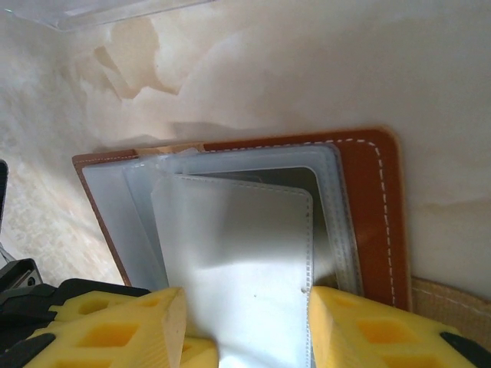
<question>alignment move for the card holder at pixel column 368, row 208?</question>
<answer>That's 3.0cm right and 3.5cm up.</answer>
